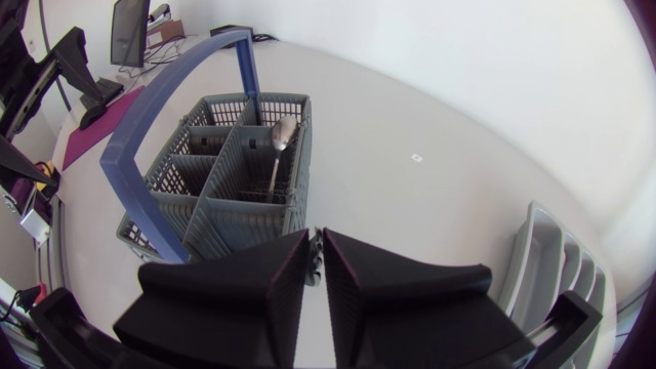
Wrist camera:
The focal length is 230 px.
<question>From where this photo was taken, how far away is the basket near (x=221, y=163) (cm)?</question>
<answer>20.7 cm</answer>
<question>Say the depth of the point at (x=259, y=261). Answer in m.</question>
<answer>0.058 m</answer>
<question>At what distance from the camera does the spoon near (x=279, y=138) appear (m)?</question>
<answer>0.239 m</answer>
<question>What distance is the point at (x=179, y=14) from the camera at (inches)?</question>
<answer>58.7 in</answer>
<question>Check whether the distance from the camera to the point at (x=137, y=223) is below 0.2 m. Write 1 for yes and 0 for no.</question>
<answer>1</answer>
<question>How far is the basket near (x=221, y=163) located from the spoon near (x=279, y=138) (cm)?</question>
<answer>6.5 cm</answer>
